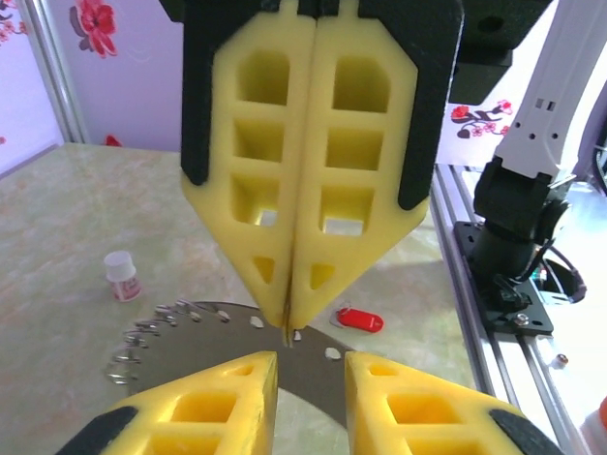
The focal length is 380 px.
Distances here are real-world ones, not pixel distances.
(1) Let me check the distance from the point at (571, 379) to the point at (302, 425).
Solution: ~25.6 cm
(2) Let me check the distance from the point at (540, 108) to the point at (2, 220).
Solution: ~67.9 cm
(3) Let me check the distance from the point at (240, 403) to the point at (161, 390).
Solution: ~1.6 cm
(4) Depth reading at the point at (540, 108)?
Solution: It's about 34.9 cm away.
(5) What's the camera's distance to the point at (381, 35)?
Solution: I'd estimate 6.8 cm.
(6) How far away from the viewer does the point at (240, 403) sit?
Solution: I'd say 6.7 cm.
